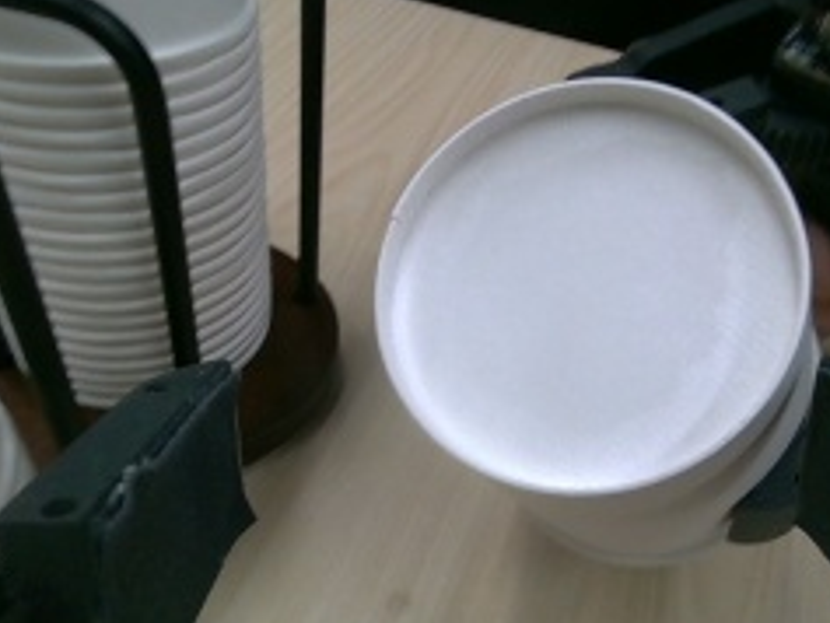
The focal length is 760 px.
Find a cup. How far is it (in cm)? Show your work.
Position in the image: (600, 351)
Opposite edges: (478, 471), (747, 135)
Span in pixels = sqrt((747 - 478)^2 + (471 - 135)^2) = 430 px
Real span: about 5.1 cm
Depth = focal length * real span / span in pixels = 760 * 5.1 / 430 = 9.0 cm
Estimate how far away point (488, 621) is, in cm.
19.2
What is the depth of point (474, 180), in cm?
10.4
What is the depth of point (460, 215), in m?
0.105
